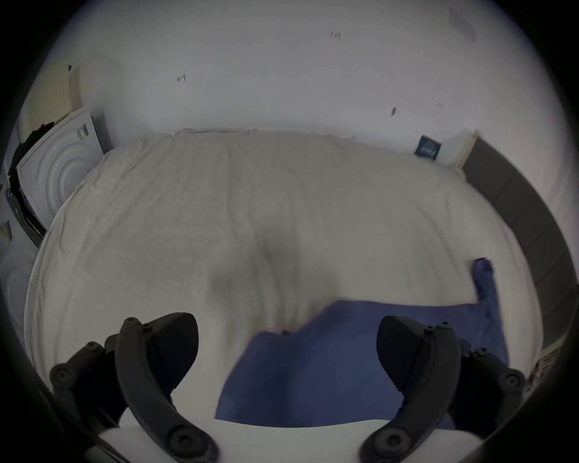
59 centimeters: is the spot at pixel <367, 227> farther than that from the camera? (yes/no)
no
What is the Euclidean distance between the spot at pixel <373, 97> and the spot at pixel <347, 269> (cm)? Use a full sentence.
Taking depth into account, the spot at pixel <373, 97> and the spot at pixel <347, 269> are 77.7 centimeters apart.
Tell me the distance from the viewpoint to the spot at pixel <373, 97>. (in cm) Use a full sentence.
The range from the camera to the spot at pixel <373, 97> is 54.7 centimeters.
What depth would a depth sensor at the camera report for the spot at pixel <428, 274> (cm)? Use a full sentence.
Seen from the camera, the spot at pixel <428, 274> lies at a depth of 23.3 centimeters.
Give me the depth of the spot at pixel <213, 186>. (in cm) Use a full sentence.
Along the camera's viewing axis, the spot at pixel <213, 186> is 31.9 centimeters out.
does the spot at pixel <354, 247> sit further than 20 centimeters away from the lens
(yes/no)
yes
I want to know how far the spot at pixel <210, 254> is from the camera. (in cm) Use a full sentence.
From where the picture was taken, the spot at pixel <210, 254> is about 22.2 centimeters away.
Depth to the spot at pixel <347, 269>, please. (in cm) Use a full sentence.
The distance from the camera to the spot at pixel <347, 269> is 22.9 centimeters.
